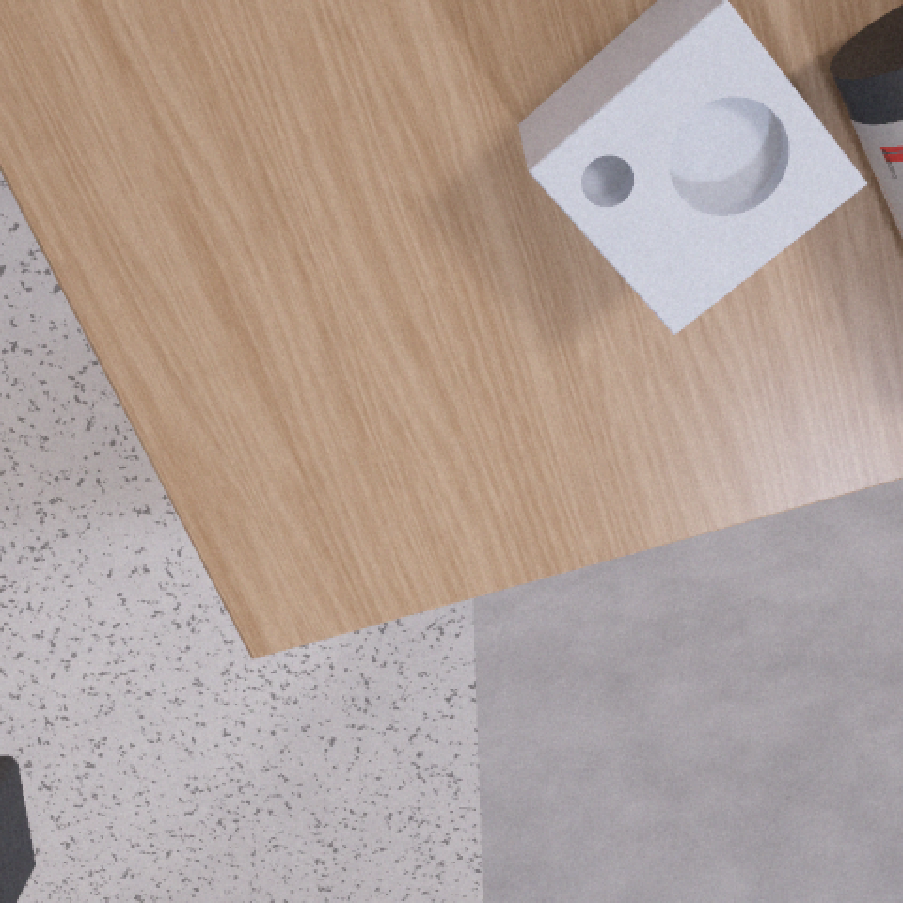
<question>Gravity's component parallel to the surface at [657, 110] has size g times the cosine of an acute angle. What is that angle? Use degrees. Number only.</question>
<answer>90</answer>
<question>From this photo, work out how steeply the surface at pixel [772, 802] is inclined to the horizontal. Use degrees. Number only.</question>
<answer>90</answer>
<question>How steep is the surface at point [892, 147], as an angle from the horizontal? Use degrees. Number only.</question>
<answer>57</answer>
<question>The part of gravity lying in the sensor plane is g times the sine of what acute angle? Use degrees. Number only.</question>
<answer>29</answer>
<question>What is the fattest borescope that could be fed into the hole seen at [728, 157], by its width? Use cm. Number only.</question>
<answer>3</answer>
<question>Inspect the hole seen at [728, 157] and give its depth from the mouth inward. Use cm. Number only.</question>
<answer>1</answer>
